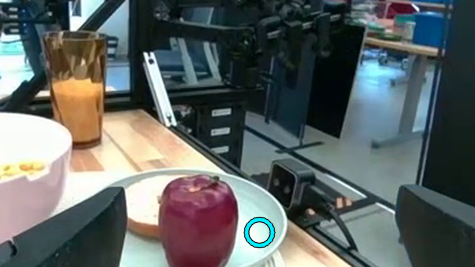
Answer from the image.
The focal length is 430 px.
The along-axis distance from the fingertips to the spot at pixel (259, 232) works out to 26.5 cm.
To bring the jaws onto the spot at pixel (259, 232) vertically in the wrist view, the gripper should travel 18.0 cm down.
